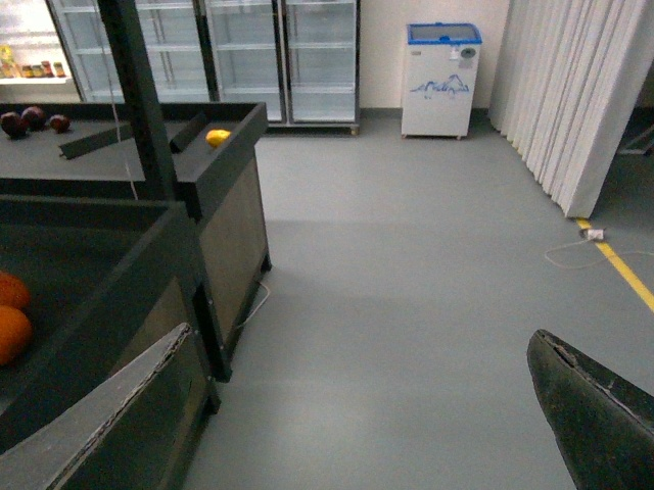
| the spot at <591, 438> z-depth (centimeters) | 7.9 |
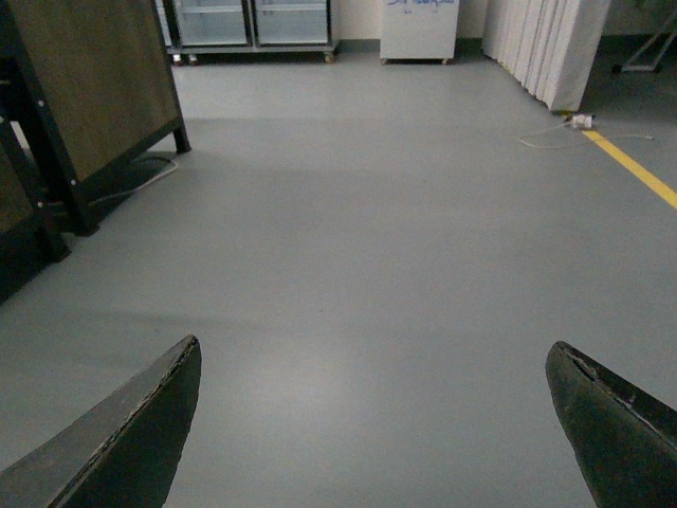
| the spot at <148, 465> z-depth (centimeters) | 7.7 |
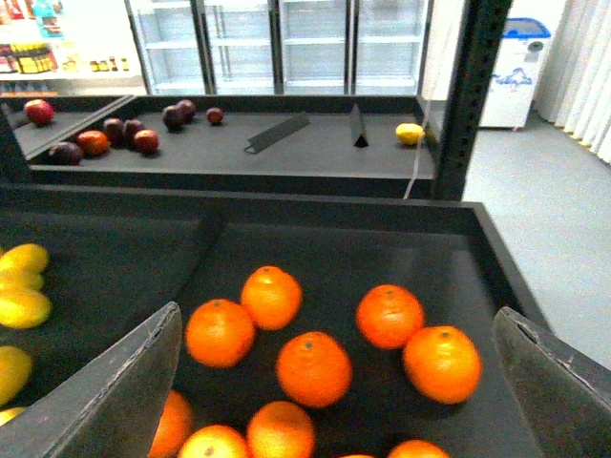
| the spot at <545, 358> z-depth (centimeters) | 8.0 |
